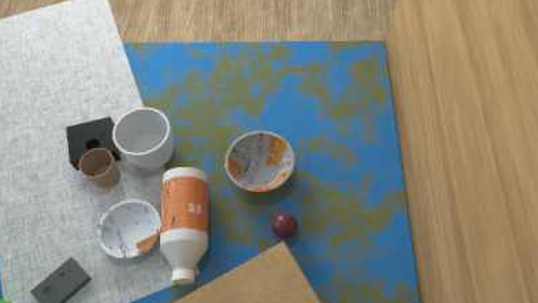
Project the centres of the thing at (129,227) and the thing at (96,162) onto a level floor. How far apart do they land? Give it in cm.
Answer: 10.9
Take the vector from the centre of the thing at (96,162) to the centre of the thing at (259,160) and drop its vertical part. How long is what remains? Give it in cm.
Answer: 24.5
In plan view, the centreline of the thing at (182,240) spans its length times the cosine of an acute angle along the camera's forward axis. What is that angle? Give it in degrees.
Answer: 2
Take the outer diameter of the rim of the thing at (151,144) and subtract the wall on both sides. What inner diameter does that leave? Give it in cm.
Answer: 8.0
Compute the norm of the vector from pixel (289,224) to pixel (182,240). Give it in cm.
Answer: 15.1
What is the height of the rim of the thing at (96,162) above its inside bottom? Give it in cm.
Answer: 4.4
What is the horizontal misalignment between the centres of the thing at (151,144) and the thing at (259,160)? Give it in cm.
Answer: 18.4
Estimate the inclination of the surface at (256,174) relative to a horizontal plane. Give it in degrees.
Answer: 1
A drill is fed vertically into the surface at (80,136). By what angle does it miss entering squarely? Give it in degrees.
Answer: 1
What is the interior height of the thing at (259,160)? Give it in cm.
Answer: 3.1
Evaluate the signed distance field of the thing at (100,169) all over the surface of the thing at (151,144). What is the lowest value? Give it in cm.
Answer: 1.3
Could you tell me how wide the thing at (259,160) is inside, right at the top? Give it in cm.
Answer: 9.9
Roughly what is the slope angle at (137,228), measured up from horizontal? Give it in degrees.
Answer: 0
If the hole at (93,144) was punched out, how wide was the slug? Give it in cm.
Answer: 2.2
